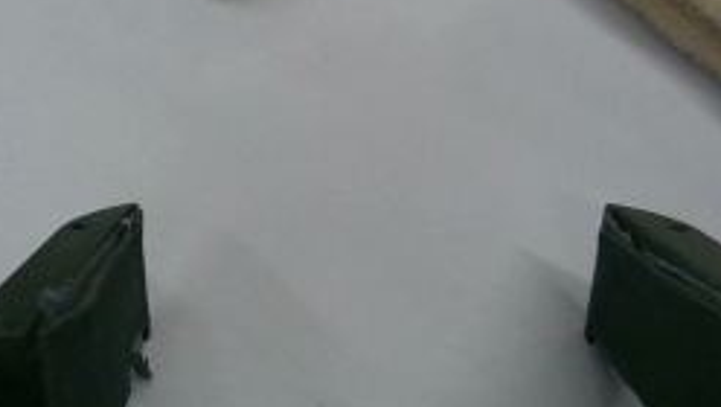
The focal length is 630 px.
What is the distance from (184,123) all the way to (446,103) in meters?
0.05

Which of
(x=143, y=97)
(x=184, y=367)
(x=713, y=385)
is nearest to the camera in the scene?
(x=713, y=385)

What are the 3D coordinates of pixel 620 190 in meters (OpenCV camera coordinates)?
(0.049, -0.002, 0.124)

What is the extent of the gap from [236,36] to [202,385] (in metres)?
0.07

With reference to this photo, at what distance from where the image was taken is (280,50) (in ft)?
0.44

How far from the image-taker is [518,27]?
143 mm

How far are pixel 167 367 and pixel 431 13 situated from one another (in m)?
0.09

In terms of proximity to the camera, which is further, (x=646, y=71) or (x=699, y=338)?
(x=646, y=71)

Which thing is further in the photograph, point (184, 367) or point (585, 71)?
point (585, 71)

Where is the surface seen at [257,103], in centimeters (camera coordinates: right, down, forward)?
(-2.1, -2.0, 12.8)

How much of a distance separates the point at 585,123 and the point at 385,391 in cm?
6.8

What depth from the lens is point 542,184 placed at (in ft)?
0.41

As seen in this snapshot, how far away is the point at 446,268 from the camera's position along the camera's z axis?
11.4cm

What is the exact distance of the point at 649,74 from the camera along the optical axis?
0.454 ft

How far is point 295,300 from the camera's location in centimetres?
10.9

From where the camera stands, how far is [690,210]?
123 mm

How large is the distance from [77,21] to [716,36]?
0.13 m

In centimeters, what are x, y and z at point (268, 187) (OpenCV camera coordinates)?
(-1.8, -0.3, 11.9)

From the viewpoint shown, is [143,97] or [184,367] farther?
[143,97]

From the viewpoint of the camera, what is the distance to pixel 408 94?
0.13m

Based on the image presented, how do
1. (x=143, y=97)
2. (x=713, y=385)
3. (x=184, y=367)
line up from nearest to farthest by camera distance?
(x=713, y=385) < (x=184, y=367) < (x=143, y=97)

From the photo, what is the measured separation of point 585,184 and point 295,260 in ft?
0.19

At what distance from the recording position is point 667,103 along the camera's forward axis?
13.5 cm
